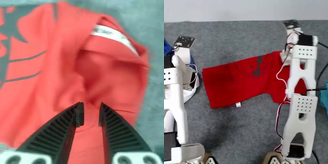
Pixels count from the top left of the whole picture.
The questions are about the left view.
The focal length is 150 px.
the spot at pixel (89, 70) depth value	6.2 in.
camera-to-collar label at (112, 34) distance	5.8 in.
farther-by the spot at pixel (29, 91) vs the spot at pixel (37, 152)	3.7 in.
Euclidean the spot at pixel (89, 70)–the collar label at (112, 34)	1.6 in.
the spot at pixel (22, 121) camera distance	7.0 in.
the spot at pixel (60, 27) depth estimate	5.8 in.
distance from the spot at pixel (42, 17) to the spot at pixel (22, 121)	4.5 in.
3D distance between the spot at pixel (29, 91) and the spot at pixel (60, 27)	3.0 in.
